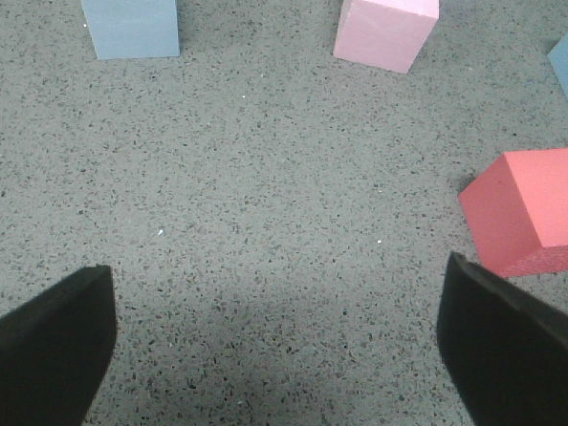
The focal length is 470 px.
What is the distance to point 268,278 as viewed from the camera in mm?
291

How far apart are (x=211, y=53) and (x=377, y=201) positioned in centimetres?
17.2

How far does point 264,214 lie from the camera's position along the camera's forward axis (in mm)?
309

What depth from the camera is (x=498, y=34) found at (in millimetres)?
416

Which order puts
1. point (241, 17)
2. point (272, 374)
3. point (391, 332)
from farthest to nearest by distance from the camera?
point (241, 17) > point (391, 332) > point (272, 374)

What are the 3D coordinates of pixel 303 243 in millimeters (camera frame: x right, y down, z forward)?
(13, 19, 305)

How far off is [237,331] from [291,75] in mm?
199

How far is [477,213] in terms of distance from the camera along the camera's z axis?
1.037ft

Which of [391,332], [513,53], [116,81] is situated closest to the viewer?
[391,332]

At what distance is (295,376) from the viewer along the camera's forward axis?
27.0 cm

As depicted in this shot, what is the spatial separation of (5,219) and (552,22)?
479mm

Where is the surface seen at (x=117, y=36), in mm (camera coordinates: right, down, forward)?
(-118, -125, 326)

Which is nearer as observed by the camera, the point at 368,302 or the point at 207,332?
the point at 207,332

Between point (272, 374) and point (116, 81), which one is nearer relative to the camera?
point (272, 374)

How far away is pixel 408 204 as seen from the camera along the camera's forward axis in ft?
1.078

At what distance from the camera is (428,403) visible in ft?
0.904

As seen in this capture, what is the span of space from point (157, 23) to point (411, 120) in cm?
20.1

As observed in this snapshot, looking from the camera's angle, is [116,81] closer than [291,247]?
No

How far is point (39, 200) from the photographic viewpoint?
291mm

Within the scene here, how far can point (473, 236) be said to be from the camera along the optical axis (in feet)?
1.056

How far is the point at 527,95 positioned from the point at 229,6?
258 mm

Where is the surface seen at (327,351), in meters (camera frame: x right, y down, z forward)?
(0.025, 0.080, 0.279)

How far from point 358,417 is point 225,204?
148 mm
